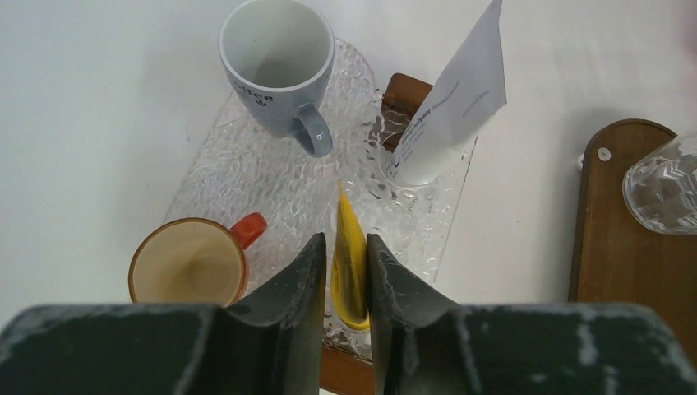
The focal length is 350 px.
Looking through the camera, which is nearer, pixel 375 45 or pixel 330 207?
pixel 330 207

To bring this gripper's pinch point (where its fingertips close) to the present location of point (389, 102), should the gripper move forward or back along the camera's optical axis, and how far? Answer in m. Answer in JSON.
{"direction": "forward", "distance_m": 0.086}

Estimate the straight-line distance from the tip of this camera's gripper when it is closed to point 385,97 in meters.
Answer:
0.123

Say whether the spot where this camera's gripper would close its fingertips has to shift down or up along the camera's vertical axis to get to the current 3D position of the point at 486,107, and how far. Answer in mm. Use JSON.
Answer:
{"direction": "up", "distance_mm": 52}

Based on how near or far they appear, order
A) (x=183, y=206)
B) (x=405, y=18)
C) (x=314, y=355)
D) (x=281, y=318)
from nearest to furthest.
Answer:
(x=281, y=318)
(x=314, y=355)
(x=183, y=206)
(x=405, y=18)

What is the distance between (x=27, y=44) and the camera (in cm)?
29.7

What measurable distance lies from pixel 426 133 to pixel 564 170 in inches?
7.72

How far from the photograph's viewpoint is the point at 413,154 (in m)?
0.202

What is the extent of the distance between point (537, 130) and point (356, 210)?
0.185 m

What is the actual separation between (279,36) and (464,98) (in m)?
0.147

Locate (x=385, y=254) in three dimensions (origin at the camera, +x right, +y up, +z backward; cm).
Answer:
(1.1, -1.9, -11.7)

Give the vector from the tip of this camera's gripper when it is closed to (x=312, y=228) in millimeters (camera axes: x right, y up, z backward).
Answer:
(-28, -5, -125)

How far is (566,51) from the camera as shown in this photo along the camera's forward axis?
34.7 cm

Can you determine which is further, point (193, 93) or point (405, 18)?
point (405, 18)

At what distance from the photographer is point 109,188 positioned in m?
0.271

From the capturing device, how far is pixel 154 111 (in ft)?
0.954

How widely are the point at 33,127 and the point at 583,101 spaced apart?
0.477 m

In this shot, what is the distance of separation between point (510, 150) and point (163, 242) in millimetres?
281

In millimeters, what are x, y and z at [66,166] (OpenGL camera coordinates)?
(-221, 25, -272)

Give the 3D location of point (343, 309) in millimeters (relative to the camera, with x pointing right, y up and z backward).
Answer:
(-2, -39, -126)

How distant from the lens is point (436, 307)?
75mm

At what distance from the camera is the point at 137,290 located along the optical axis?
0.199 meters

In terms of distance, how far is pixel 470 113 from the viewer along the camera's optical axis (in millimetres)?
145

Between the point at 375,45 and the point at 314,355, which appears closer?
the point at 314,355

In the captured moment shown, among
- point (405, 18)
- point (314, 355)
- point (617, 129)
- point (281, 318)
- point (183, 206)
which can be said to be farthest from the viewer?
point (405, 18)

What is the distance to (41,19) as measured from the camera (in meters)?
0.304

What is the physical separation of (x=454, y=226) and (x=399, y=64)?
0.511 feet
